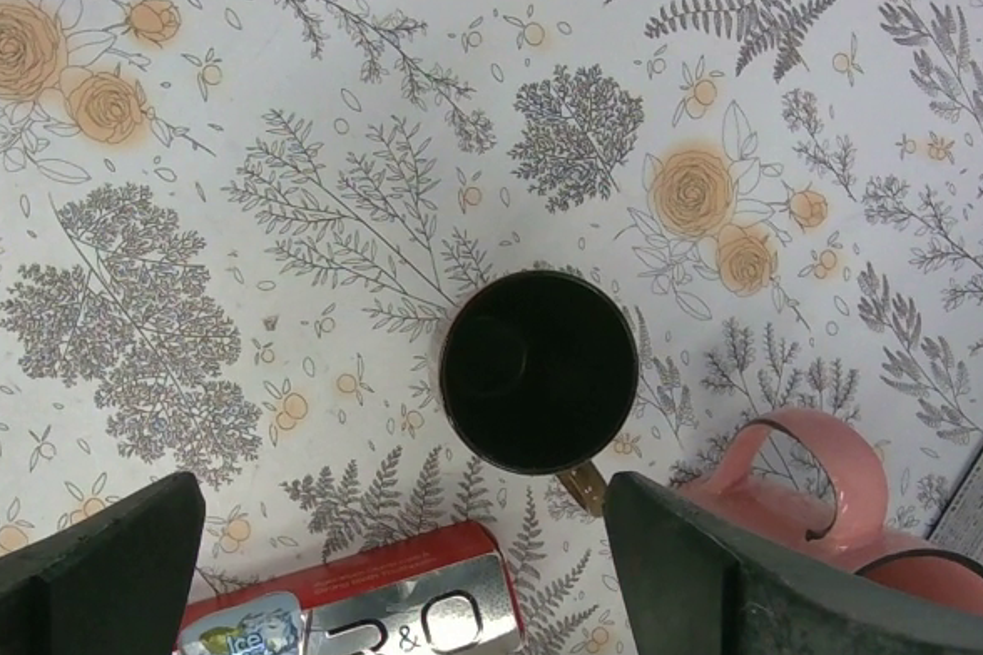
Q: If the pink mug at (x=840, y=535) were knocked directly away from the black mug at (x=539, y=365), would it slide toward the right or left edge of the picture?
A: Right.
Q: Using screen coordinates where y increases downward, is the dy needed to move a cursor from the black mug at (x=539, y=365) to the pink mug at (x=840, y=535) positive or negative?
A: Positive.
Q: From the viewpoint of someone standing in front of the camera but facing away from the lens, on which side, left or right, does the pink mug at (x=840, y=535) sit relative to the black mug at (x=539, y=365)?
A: Right.
